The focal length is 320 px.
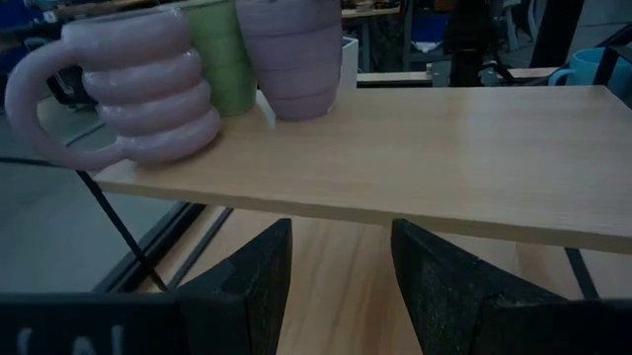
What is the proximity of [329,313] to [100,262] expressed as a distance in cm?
170.4

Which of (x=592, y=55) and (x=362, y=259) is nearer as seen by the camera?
(x=362, y=259)

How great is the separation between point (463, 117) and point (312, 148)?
0.421ft

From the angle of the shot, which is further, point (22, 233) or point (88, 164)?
point (22, 233)

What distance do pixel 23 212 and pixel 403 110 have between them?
2632mm

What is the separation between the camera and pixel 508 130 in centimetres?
23.9

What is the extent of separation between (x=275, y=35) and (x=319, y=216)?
0.15 metres

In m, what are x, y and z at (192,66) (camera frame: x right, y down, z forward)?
(-0.096, -0.087, 0.241)

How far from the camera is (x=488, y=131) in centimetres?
24.1

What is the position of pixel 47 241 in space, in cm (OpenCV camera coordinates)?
(-149.5, 33.4, 174.9)

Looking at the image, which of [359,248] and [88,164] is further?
[359,248]

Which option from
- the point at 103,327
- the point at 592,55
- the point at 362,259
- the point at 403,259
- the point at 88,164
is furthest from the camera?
the point at 592,55

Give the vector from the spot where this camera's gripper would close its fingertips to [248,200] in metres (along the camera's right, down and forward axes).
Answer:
(-0.056, -0.006, 0.101)

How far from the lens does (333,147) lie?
0.811ft

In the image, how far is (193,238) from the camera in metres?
0.40

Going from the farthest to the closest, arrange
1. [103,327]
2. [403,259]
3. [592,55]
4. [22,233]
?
[22,233] → [592,55] → [403,259] → [103,327]

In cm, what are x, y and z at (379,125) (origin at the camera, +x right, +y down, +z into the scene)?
(5.2, -4.6, 26.9)

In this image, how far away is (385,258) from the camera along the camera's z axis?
33.8cm

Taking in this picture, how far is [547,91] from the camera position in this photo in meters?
0.29

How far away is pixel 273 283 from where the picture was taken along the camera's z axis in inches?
3.02

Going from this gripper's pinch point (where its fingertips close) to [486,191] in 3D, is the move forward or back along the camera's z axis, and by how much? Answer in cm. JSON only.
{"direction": "forward", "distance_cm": 7.5}

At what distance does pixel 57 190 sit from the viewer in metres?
2.20

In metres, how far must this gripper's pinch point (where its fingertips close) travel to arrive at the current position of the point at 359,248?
0.25

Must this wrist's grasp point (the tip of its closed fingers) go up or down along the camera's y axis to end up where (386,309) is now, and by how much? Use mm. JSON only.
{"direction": "down", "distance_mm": 98}

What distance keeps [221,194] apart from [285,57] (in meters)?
0.12

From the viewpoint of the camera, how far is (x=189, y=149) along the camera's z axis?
254mm

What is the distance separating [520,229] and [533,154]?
0.07 meters
